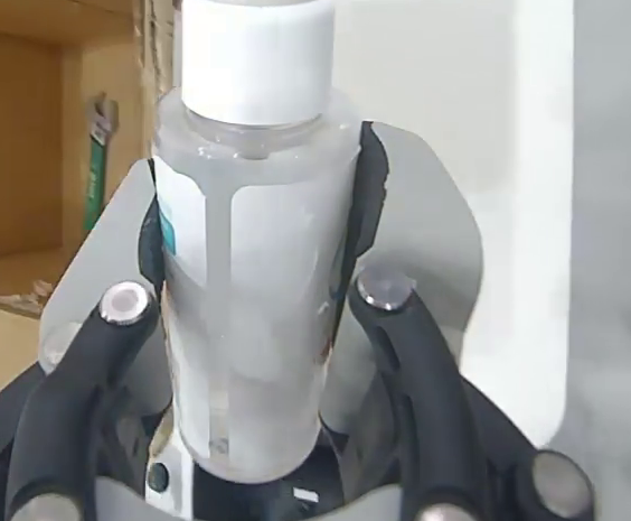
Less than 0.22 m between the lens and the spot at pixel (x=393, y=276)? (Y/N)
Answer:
Y.
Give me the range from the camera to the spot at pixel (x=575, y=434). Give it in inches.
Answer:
Approximately 37.5 in.
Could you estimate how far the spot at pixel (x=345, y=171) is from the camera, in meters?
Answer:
Approximately 0.100 m.
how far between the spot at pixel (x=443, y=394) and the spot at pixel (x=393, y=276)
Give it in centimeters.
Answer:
Approximately 2.1 cm.
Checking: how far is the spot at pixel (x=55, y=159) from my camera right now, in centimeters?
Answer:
Approximately 53.4 cm.
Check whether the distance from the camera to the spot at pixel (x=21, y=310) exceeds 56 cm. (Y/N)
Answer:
N.
